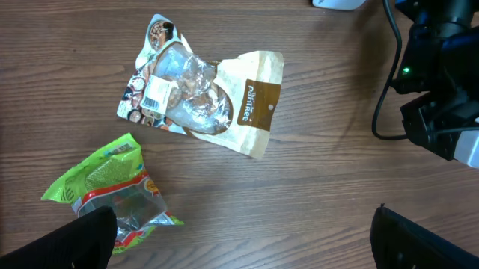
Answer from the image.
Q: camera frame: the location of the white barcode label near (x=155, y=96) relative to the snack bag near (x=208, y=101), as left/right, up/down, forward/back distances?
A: Left by 2.9 inches / up by 0.2 inches / back by 0.6 inches.
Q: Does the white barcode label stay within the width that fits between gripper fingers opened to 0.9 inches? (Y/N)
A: N.
